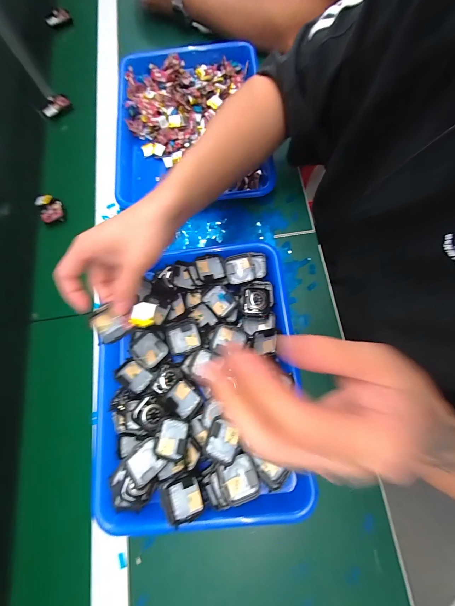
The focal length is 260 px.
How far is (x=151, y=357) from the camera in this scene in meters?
0.33

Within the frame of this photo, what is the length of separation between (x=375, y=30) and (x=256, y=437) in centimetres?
32.6

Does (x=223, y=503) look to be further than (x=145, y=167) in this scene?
No

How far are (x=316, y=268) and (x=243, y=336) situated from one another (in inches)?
6.08

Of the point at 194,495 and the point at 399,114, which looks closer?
the point at 399,114

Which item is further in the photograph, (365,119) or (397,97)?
(365,119)

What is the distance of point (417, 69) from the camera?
0.715 feet

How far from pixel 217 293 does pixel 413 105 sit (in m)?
0.27

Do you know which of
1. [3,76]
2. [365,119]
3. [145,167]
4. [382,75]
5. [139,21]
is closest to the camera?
[382,75]

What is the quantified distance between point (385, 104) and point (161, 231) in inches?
9.69

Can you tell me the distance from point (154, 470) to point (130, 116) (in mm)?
547

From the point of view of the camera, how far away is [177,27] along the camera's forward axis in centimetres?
54.8

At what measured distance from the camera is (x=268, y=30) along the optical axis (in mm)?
452

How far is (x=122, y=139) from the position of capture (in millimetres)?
443

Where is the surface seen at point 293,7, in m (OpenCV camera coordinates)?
(0.108, -0.482, 0.425)

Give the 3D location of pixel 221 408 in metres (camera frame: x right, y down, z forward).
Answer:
(-0.007, 0.123, 0.304)

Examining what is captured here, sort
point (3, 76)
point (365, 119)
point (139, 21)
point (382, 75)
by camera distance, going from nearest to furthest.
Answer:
point (382, 75)
point (365, 119)
point (139, 21)
point (3, 76)

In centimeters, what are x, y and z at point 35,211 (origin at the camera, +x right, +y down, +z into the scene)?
(-80.3, -38.4, 109.1)

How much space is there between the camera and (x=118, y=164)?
43.3 centimetres

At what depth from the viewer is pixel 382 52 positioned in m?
0.22

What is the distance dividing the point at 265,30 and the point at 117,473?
71.5 cm

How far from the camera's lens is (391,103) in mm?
245

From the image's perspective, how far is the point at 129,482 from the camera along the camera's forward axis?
28.3cm
